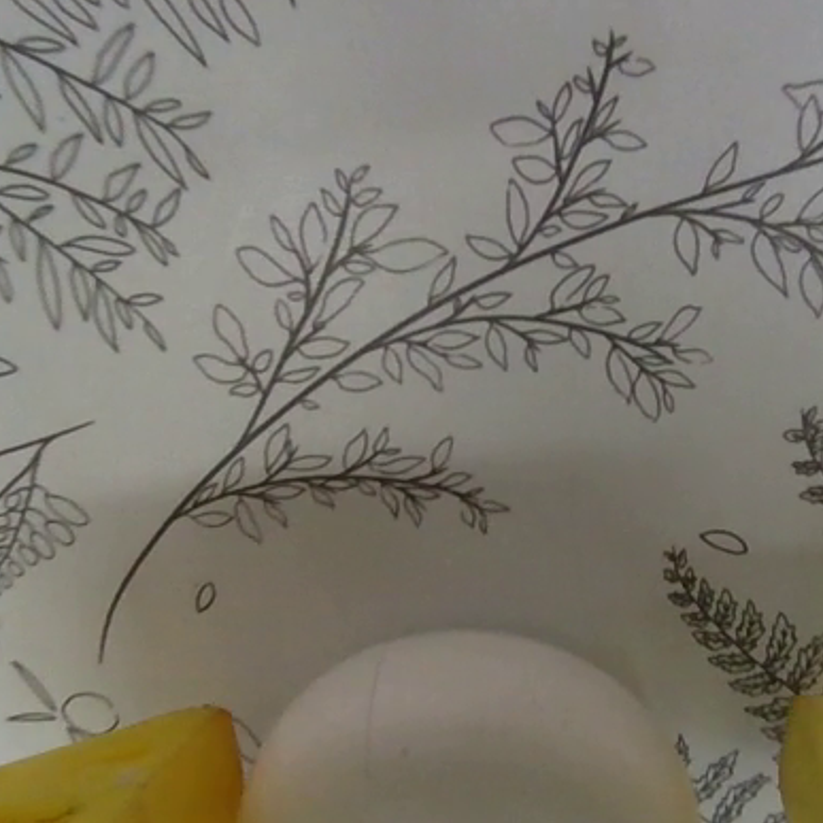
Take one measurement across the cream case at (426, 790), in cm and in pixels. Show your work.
Physical span ≈ 4.3 cm
Opposite edges: (247, 790), (690, 790)
Span in pixels = 690 - 247 = 443 px
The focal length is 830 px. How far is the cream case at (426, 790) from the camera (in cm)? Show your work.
Distance from the camera = focal length × physical span / span in pixels = 830 × 4.3 / 443 = 8.1 cm
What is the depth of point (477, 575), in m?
0.092
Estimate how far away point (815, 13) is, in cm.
7.2
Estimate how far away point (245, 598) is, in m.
0.095
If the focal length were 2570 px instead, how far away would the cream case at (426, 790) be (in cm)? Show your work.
Distance from the camera = focal length × physical span / span in pixels = 2570 × 4.3 / 443 = 24.9 cm
